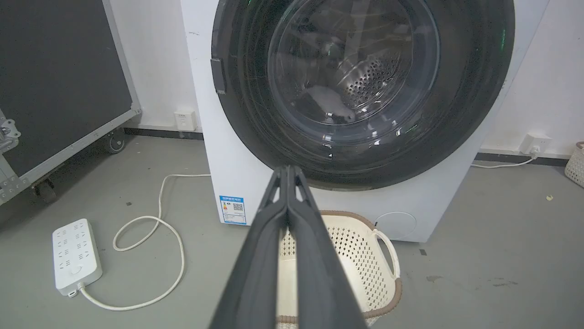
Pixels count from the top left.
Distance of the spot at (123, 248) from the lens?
About 641 mm.
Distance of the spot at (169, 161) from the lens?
It's 1010 mm away.
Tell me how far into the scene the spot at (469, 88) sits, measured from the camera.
It's about 375 mm away.
